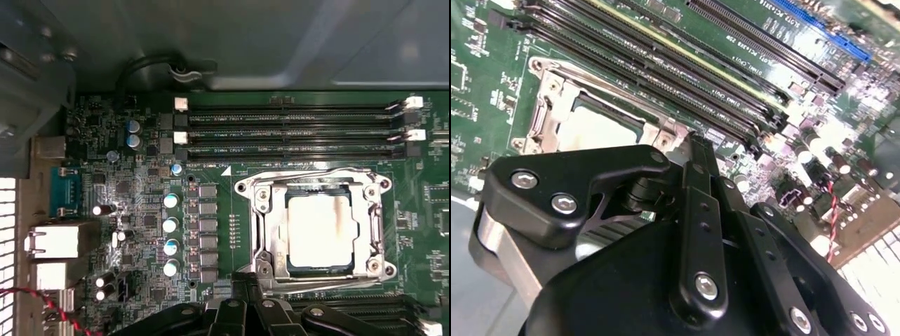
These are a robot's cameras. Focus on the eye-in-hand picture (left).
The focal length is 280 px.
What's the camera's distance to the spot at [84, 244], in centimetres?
About 15.3 cm

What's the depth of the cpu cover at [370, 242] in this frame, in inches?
About 6.8 in

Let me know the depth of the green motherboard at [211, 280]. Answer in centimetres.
About 16.8 cm

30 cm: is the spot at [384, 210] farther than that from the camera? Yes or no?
No

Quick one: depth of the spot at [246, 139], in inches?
About 7.1 in

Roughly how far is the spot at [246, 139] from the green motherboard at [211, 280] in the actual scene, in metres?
About 0.090 m

